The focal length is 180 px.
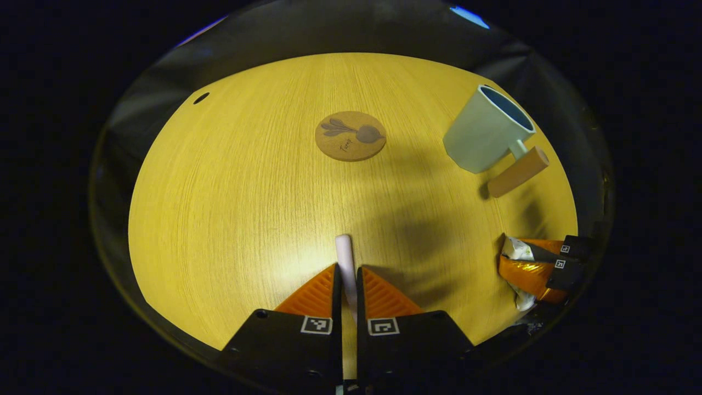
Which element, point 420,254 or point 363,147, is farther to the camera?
point 363,147

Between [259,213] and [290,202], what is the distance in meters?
0.034

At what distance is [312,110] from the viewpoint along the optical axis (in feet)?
0.669

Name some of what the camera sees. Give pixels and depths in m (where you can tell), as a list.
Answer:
- pale toothbrush [345,255]: 0.137 m
- toothpaste [515,253]

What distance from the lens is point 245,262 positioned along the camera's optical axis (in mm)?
135

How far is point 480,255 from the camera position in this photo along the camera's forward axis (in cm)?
14.0

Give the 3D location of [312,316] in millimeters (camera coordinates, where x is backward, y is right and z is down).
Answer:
(-68, -19, 65)

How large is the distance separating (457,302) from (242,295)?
0.212 m

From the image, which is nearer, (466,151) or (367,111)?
(466,151)

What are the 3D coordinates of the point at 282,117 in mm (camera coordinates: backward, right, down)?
(-200, -94, -129)

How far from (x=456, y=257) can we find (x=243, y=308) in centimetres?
21.8

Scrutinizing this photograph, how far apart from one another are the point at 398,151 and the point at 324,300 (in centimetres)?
17.3

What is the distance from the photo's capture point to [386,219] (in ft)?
0.502

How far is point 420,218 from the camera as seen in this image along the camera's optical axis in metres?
0.154

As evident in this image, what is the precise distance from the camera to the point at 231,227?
0.479 feet

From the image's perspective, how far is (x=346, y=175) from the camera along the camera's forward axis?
0.551 ft

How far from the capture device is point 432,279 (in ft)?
0.437

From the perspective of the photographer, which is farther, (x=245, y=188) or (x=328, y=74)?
(x=328, y=74)
